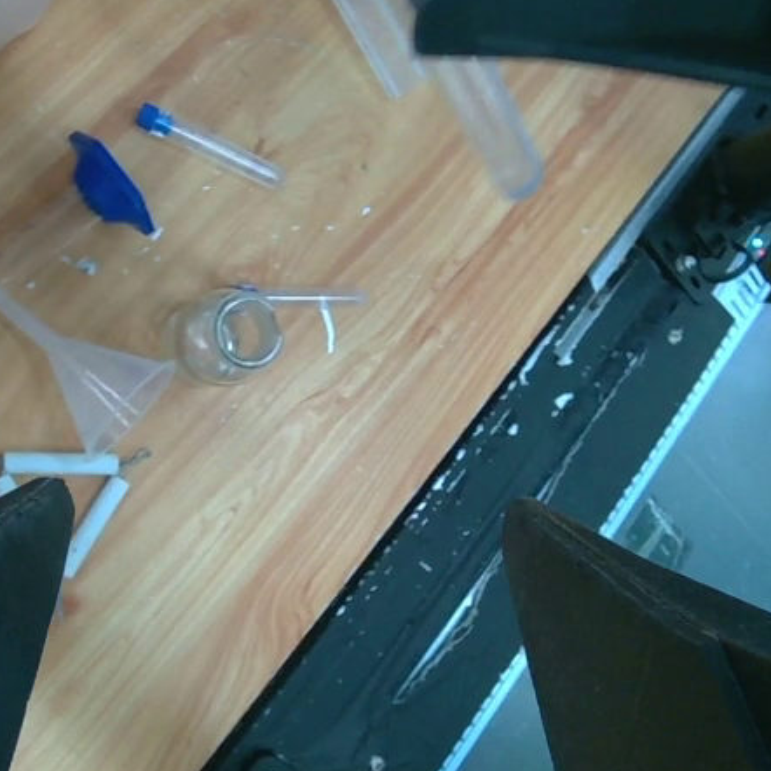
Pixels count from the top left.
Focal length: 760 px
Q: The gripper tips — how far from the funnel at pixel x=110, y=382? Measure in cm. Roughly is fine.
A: 24 cm from the fingertips.
